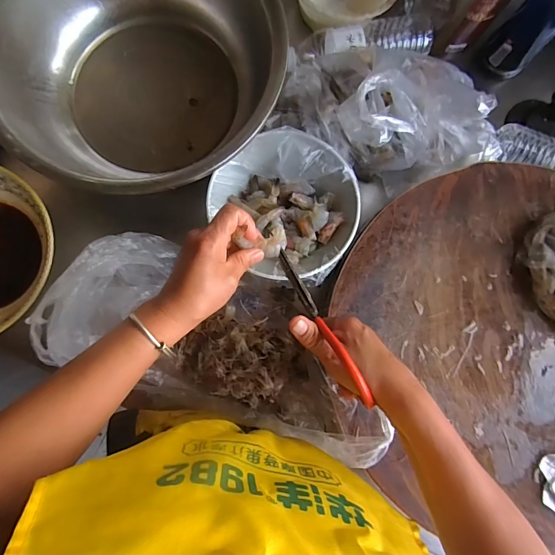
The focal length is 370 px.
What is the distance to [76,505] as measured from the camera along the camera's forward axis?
215 mm

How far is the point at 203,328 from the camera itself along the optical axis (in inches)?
18.68

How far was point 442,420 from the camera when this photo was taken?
319 mm

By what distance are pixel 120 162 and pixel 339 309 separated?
37.2cm

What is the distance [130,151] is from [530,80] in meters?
0.634

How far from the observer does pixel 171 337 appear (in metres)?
0.325

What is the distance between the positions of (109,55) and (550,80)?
0.680 m

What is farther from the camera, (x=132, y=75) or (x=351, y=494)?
(x=132, y=75)

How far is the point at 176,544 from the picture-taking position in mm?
197

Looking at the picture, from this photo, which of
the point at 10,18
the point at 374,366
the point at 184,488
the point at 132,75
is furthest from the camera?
the point at 132,75

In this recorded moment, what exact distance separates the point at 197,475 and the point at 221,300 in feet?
0.482

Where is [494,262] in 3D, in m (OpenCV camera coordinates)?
(0.272, -0.020, 0.467)

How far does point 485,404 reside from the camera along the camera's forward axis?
45.6cm

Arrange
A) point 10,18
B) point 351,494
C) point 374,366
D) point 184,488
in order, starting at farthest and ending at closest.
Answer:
1. point 10,18
2. point 374,366
3. point 351,494
4. point 184,488

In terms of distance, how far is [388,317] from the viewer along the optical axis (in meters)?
0.452

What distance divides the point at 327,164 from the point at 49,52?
0.420 metres

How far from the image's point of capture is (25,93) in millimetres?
479

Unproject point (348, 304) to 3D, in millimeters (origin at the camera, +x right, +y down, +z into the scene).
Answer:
(85, 31, 448)

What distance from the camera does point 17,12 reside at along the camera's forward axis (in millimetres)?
442

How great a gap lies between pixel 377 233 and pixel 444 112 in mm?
164

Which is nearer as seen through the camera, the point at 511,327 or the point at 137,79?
the point at 511,327

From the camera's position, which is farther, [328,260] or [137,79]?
[137,79]

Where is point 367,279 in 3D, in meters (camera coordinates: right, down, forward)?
(0.110, 0.001, 0.453)
